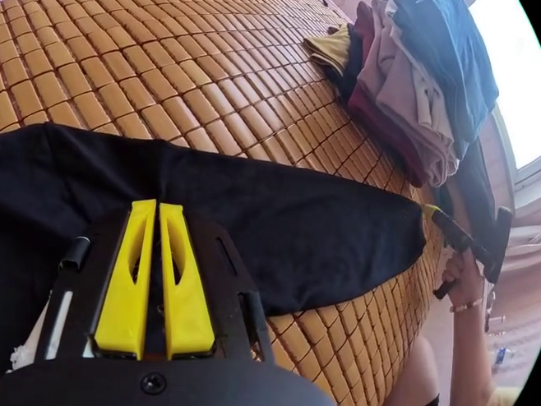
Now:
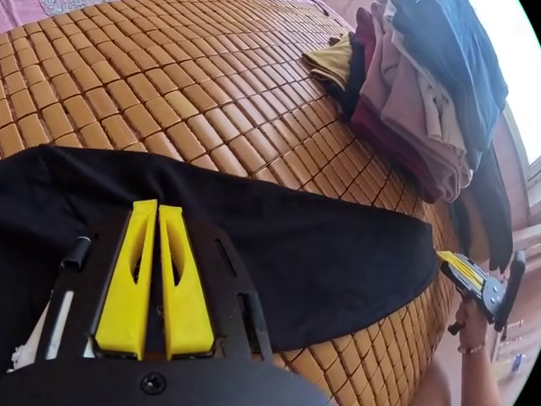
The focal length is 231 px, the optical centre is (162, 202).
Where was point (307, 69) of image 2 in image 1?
[308, 53]
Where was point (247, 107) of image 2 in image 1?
[255, 81]
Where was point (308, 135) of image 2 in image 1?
[309, 112]
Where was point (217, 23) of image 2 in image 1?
[225, 2]
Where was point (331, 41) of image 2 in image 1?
[330, 30]
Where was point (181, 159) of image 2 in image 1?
[196, 122]
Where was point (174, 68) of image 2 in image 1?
[187, 39]
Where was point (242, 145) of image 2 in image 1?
[251, 114]
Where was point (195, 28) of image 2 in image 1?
[204, 5]
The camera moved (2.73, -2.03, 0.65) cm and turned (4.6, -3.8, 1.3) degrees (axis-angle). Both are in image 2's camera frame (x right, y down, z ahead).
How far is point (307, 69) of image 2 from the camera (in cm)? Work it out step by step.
Match in image 1: (308, 53)
Lens distortion: too large to triangulate
Depth ≈ 29.5 cm
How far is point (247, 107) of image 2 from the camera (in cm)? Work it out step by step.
Match in image 1: (255, 81)
Lens distortion: too large to triangulate
Depth ≈ 23.5 cm
